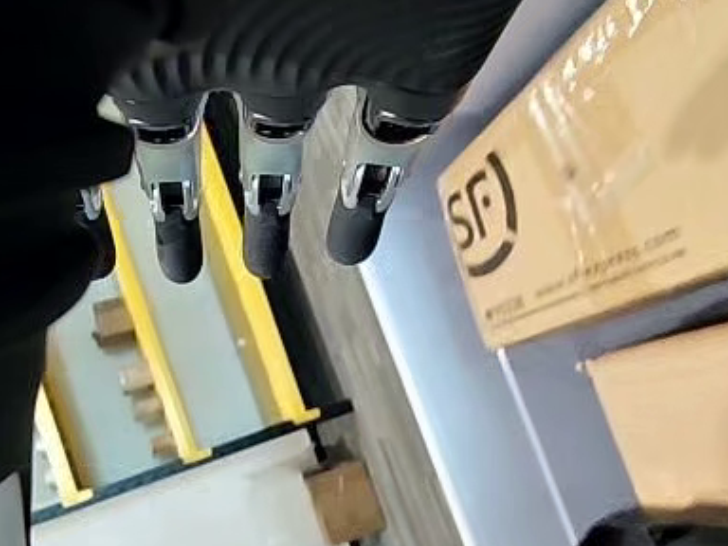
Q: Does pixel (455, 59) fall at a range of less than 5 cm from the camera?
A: No
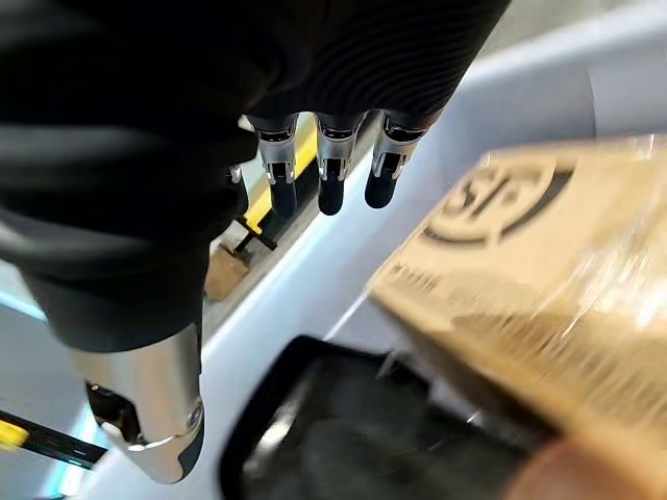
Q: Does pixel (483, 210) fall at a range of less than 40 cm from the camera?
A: Yes
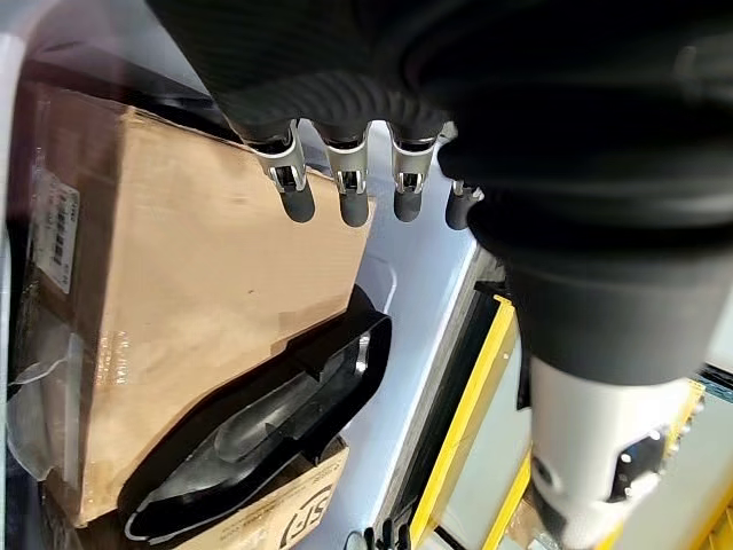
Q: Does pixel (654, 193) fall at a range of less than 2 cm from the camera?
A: No
